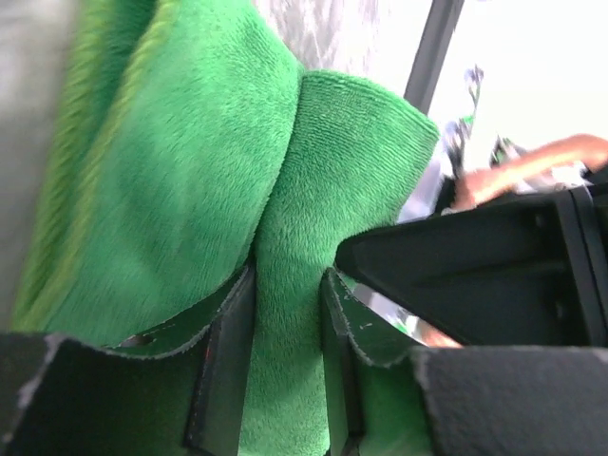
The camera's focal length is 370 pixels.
The distance between the lens and the spot at pixel [308, 442] is 15 cm.
The distance between the lens and the spot at pixel [55, 313] is 9 cm.
The distance between the lens and the spot at pixel [481, 427] is 3 cm.
The distance between the lens and the spot at pixel [226, 257] is 12 cm.
The distance between the lens and the spot at pixel [142, 94] is 8 cm.
The distance between the lens and the spot at pixel [101, 273] is 9 cm.
